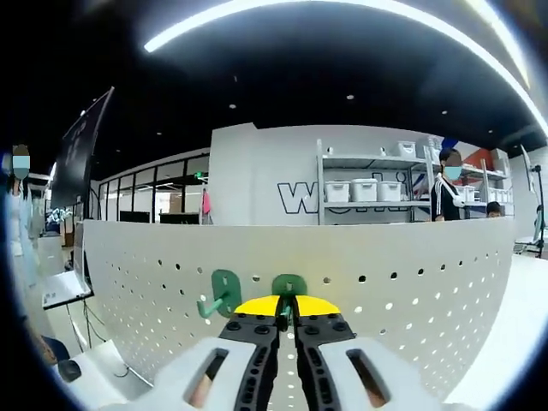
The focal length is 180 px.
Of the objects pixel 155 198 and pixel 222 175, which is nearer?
pixel 222 175

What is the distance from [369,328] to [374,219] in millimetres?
2607

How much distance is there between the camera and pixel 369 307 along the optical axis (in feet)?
0.36

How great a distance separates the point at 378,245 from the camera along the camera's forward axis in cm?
11.2

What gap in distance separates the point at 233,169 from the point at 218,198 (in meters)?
0.49

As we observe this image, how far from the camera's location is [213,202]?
8.525 ft

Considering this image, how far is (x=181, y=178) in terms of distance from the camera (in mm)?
3447

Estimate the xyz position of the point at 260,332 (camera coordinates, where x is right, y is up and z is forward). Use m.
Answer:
(-0.010, -0.051, 0.063)

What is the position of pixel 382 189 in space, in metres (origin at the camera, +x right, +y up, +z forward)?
(1.147, 0.246, 1.888)

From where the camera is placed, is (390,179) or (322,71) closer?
(322,71)

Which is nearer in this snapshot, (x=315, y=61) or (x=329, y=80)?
(x=315, y=61)

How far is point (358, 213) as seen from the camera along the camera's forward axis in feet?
7.99

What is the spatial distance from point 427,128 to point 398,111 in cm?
85.8

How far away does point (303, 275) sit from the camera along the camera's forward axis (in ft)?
0.39

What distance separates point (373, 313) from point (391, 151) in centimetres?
270.2

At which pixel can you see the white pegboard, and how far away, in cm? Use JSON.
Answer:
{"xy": [411, 291], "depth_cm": 10.6}

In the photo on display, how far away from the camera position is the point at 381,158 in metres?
1.94

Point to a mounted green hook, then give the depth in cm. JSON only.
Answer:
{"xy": [221, 293], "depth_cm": 12.9}

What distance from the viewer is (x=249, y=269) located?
0.413ft
